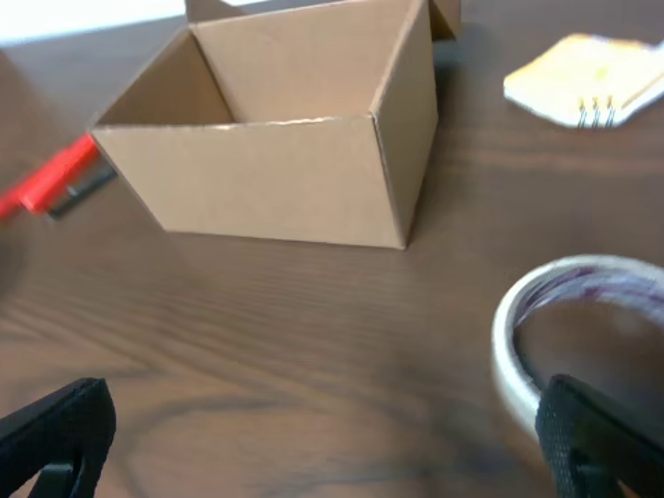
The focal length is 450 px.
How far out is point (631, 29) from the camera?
364 mm

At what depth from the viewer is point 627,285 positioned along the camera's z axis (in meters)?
0.215

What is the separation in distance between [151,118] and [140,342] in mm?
159

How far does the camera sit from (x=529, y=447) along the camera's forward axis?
0.639ft

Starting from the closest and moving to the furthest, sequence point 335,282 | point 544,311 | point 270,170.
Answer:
point 544,311
point 270,170
point 335,282

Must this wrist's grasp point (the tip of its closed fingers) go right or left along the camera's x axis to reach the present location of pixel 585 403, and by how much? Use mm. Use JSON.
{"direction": "right", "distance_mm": 47}

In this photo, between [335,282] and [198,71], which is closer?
[335,282]

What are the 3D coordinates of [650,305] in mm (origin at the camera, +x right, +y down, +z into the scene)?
(150, 26, 213)

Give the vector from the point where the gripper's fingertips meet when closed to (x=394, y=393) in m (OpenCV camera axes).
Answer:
(0.033, 0.038, 0.129)

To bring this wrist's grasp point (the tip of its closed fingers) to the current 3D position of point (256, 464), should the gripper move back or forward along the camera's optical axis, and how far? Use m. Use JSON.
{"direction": "forward", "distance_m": 0.124}

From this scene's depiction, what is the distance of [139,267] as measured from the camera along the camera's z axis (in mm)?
333

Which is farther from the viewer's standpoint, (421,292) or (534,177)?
(534,177)

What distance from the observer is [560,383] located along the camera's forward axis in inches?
3.52

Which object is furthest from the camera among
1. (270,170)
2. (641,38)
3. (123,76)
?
(123,76)

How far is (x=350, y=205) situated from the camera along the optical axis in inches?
10.22

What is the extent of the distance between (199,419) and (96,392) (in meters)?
0.168

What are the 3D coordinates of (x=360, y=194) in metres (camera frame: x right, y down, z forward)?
(0.016, -0.030, 0.250)

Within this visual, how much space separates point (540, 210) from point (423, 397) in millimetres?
136

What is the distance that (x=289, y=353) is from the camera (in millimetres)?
254

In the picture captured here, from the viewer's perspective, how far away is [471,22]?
437mm

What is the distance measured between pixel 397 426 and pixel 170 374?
0.137 meters

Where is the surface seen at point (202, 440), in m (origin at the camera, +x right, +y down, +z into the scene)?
(-0.068, 0.100, 0.233)

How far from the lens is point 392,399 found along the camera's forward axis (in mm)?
223

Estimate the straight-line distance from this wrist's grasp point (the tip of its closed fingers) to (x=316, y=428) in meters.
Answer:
0.140

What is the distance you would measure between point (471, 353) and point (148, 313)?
0.207 m

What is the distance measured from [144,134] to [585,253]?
257mm

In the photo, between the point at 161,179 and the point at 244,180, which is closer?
the point at 244,180
